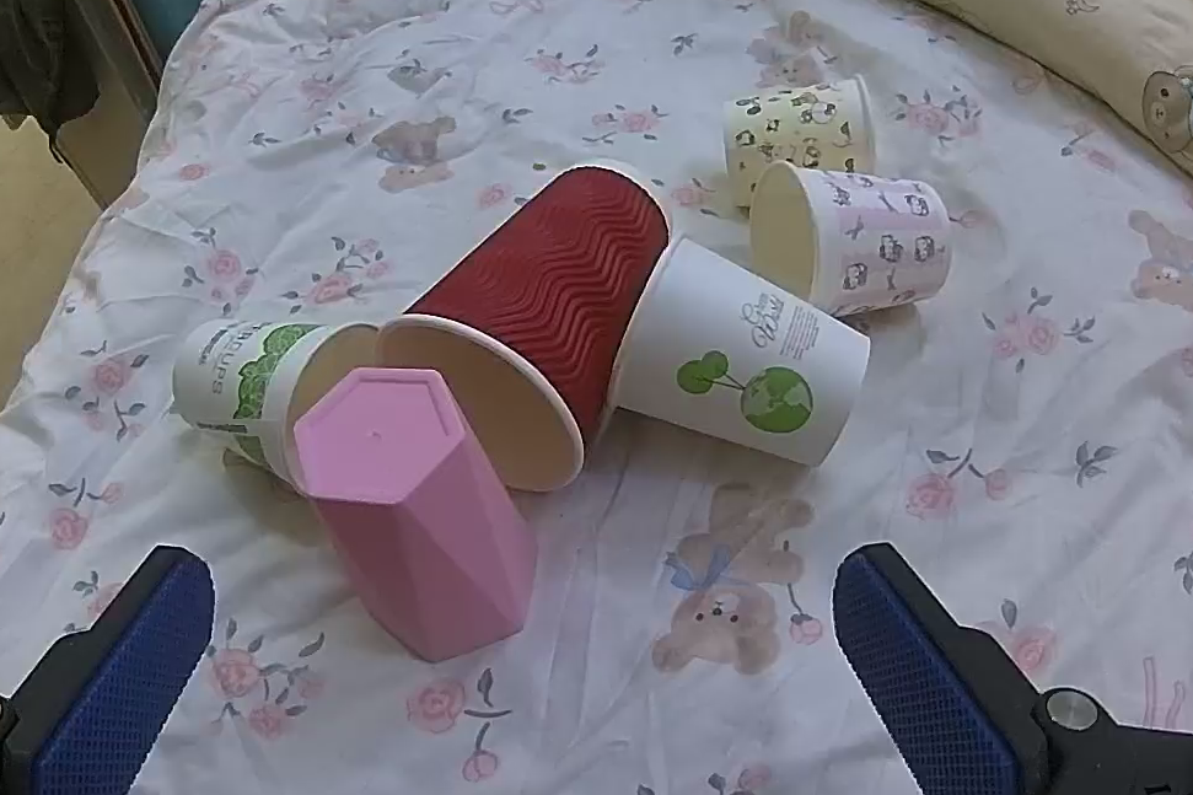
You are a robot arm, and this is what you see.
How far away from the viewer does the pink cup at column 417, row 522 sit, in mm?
Depth: 199 mm.
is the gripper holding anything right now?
no, the gripper is open and empty.
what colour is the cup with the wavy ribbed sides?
dark red
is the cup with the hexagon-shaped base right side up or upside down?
it's standing upside down.
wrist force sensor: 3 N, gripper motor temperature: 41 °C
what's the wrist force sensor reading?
3 N
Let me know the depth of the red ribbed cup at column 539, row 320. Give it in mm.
Close to 253 mm.
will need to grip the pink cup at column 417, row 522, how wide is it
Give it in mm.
I'd estimate 53 mm.
